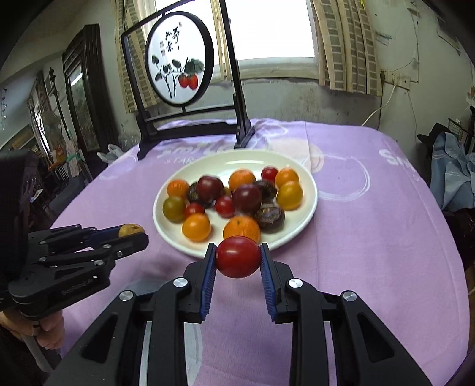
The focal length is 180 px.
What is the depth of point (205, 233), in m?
0.23
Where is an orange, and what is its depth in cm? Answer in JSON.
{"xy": [240, 225], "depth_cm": 20.8}
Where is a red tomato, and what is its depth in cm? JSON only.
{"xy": [238, 255], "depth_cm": 10.8}
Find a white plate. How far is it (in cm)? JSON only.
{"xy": [221, 164], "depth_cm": 37.1}
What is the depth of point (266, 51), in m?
0.79
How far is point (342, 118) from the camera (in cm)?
85.9
